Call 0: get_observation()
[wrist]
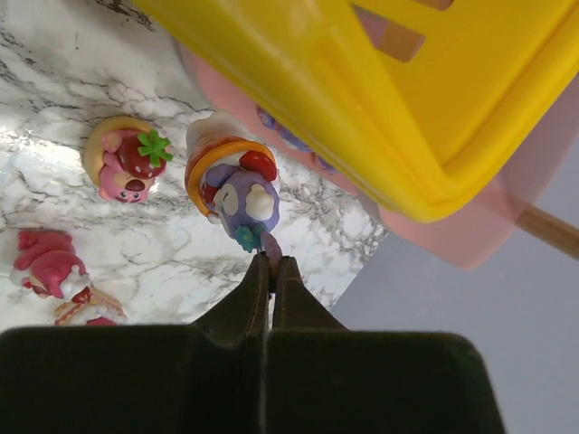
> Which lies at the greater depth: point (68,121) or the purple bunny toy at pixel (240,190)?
point (68,121)
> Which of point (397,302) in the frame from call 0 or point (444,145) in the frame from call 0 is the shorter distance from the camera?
point (444,145) in the frame from call 0
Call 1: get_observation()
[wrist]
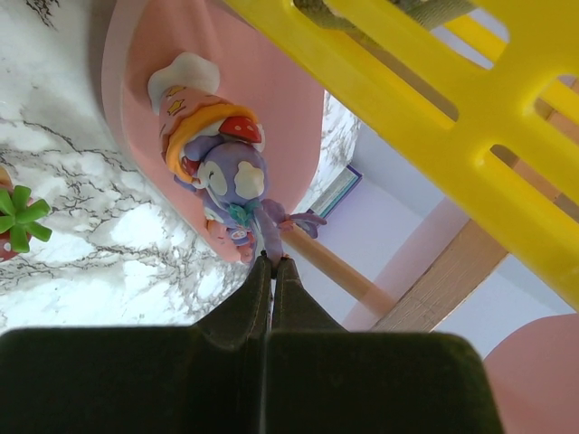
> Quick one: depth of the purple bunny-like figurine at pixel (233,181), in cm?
around 14.2cm
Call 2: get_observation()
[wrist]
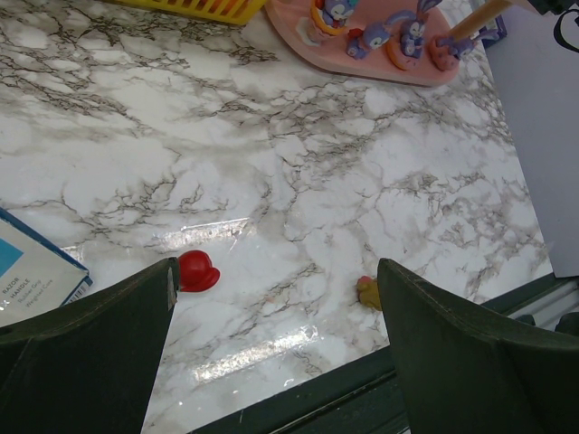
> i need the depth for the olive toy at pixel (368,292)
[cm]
around 40.7cm
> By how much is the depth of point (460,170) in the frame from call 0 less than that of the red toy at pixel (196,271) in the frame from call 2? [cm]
20.6cm
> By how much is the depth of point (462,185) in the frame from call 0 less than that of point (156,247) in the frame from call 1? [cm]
25.3cm
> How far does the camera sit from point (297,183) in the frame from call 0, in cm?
around 43.1cm
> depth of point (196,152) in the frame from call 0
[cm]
around 17.4cm
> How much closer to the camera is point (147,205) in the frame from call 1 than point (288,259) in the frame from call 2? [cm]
10.6cm
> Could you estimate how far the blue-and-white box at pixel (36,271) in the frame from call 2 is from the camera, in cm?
around 24.5cm
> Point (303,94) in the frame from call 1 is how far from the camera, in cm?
around 30.9cm
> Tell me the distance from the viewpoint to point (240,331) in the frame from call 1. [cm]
around 7.5cm
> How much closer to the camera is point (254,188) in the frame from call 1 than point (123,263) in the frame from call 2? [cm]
16.1cm
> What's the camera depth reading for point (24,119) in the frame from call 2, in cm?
around 28.8cm
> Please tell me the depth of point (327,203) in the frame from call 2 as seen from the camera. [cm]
around 43.5cm
